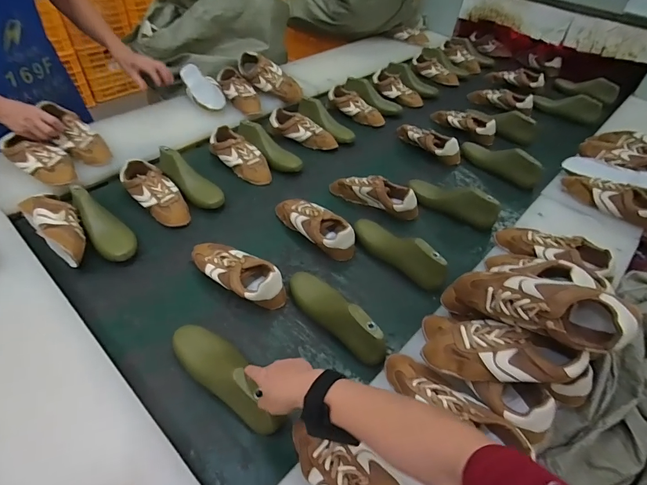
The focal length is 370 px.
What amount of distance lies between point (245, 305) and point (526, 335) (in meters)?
0.51

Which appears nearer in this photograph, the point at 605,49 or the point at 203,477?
the point at 203,477

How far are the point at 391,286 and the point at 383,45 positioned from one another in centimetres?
136.9

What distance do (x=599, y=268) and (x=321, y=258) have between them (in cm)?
58.3

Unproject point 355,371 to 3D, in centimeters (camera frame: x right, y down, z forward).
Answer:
(5.8, 23.3, 67.0)

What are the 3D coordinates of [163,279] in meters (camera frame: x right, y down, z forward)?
(-0.338, 0.080, 0.796)

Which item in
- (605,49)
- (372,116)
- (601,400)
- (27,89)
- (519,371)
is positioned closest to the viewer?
(519,371)

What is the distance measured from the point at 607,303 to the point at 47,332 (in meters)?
0.87

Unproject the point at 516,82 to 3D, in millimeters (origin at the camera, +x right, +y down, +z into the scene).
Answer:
(827, -685, 1592)

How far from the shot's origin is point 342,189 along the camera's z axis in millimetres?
988

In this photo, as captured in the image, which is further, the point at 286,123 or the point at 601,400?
the point at 286,123

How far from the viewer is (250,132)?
111.3 cm

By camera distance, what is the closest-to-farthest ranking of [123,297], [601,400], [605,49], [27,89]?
[601,400] → [123,297] → [27,89] → [605,49]

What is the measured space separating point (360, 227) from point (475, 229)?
0.970 ft

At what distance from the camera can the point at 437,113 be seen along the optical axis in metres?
1.34

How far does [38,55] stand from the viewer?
40.82 inches

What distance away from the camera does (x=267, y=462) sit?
56.5cm

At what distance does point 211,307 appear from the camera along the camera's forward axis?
0.76 metres

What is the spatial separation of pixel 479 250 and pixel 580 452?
44.5 centimetres

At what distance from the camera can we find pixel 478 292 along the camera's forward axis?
0.58 meters

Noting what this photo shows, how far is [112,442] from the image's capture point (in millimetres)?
542

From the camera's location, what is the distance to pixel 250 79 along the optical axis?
1.31 m

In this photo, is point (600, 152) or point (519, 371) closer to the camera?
point (519, 371)
